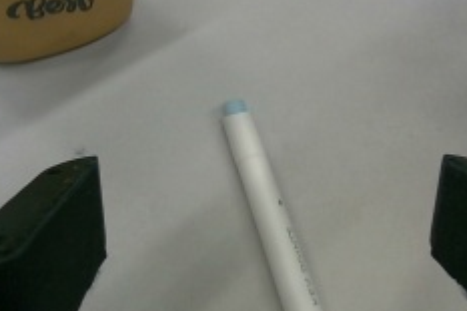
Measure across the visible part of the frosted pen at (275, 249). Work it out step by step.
Actual size ~ 1.1 cm
Opposite edges: (264, 253), (295, 243)
Size in the image = sqrt((295 - 264)**2 + (253 - 243)**2) = 33 px
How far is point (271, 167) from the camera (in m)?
0.182
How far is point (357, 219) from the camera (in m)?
0.175
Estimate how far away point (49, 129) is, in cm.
17.7
